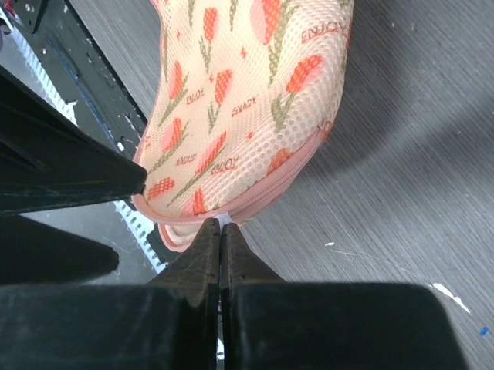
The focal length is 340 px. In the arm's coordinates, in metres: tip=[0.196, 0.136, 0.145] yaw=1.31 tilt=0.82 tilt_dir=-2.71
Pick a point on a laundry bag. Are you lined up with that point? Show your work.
Laundry bag: pixel (253, 52)
Where the gripper would land if lowered vertically: (326, 171)
Offset right in the picture ≈ -0.019 m
Offset up in the picture ≈ 0.081 m
Picture right, in the arm's axes = (cos(yaw), sin(yaw)) = (cos(1.31), sin(1.31)) = (0.258, 0.966)
Picture up, in the arm's axes = (-sin(yaw), cos(yaw)) = (-0.966, 0.258)
Move = offset right * picture right + offset up * picture up = -0.019 * (0.258, 0.966) + 0.081 * (-0.966, 0.258) = (-0.083, 0.003) m
Goal = tip + move = (0.196, 0.136) + (-0.083, 0.003) = (0.113, 0.139) m
Distance to move = sqrt((-0.083)^2 + 0.003^2) = 0.083 m
Lined up (within 0.02 m)? 0.083 >= 0.02, so no
